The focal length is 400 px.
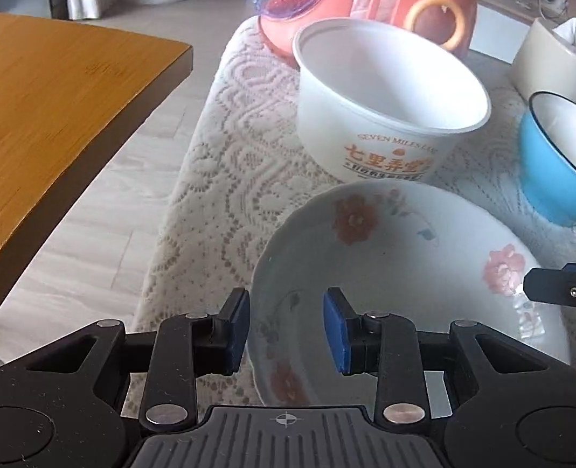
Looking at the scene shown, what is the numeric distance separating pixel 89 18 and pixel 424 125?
134.1 cm

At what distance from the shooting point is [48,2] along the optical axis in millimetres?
1027

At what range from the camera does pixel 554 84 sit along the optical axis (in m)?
0.38

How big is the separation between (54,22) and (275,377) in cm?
21.5

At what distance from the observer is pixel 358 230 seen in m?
0.24

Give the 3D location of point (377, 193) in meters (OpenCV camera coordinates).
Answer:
(0.054, -0.024, 0.239)

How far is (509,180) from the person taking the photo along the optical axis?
0.33m

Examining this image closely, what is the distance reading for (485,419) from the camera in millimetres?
58

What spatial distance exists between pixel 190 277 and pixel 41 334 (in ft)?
1.73

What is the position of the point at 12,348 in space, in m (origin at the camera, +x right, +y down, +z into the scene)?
(-0.466, 0.207, 0.554)

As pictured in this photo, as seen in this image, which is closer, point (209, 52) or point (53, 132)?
point (53, 132)

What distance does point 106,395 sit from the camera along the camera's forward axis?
0.07 meters

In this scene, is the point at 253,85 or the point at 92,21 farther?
the point at 92,21

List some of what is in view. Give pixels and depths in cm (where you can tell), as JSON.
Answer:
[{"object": "white takeaway tub", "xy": [386, 103]}, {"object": "floral dish", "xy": [391, 276], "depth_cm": 24.2}]

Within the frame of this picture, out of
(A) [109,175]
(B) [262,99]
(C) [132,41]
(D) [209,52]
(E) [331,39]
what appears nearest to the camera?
(C) [132,41]

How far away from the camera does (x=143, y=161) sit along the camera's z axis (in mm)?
822

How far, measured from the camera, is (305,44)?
0.27 metres

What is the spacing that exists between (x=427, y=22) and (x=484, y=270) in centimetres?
21.7
